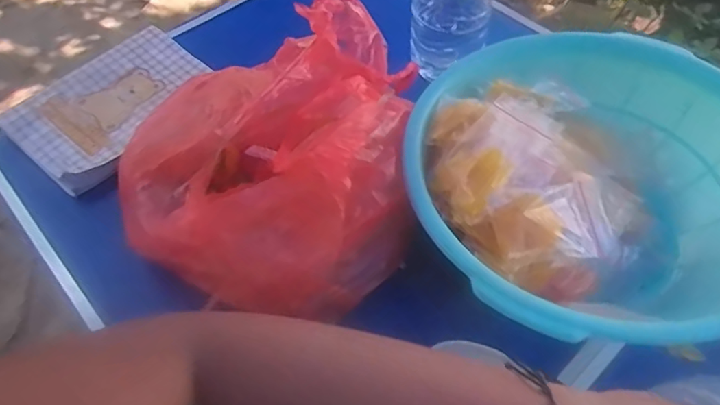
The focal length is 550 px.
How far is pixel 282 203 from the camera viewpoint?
40.5 cm

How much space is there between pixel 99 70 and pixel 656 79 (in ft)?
1.960

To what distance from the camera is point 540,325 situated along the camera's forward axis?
354mm

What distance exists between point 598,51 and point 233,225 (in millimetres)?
379

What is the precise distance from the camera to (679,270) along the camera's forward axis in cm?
46.8

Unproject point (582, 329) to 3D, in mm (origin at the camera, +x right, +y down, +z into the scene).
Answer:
(142, 82, 348)

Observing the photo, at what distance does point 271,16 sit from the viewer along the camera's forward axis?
0.759 metres

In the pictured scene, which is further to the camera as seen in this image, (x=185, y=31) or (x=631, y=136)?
(x=185, y=31)

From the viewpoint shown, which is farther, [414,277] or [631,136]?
[631,136]

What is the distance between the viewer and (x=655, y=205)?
51.2cm

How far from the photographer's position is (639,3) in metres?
1.769

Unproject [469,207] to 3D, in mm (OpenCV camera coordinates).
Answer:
(84, 4, 418)

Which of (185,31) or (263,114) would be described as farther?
(185,31)

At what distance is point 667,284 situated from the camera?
1.529ft

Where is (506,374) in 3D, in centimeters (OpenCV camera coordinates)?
(8.0, 9.4, 29.8)

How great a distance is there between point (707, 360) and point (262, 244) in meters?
0.366

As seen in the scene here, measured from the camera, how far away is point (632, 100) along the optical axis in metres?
0.531

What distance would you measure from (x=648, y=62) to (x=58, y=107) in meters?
0.599

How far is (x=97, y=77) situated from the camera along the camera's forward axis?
625 mm

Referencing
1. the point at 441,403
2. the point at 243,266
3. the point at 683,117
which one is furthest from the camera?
the point at 683,117

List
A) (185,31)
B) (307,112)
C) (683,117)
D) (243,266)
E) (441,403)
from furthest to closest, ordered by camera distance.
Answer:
(185,31), (683,117), (307,112), (243,266), (441,403)

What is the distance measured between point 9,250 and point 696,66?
142.9 centimetres

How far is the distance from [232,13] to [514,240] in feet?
1.663
